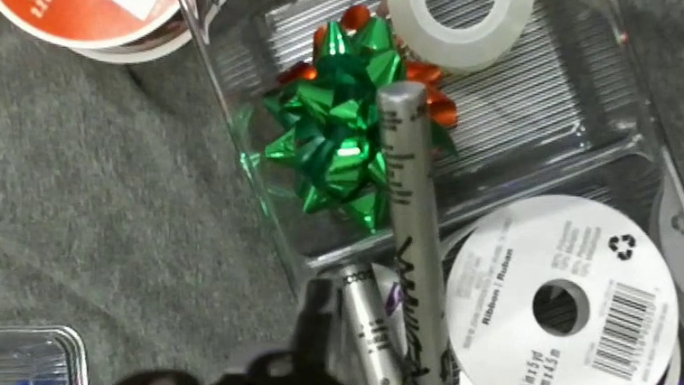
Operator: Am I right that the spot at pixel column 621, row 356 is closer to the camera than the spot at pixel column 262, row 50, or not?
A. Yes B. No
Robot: A
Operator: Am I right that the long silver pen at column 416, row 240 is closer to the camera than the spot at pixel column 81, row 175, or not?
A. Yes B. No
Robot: A
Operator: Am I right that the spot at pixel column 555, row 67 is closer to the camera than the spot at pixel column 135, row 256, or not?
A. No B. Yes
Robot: B
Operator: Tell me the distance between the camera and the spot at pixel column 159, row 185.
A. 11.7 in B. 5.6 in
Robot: A
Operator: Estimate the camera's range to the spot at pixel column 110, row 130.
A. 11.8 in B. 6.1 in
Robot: A
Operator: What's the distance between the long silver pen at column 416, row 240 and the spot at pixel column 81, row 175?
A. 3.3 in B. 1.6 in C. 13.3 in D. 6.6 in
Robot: D
